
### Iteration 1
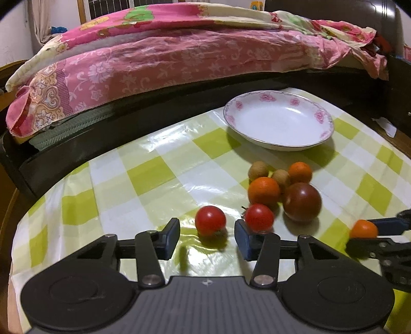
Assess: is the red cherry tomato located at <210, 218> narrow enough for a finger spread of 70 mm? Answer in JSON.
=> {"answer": true}

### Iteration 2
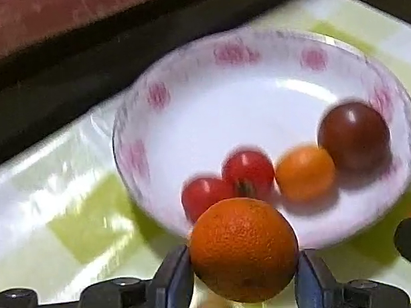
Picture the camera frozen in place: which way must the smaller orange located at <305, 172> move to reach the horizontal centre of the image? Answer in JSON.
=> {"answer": "left"}
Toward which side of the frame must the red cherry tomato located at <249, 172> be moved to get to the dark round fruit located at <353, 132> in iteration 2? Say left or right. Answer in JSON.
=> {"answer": "right"}
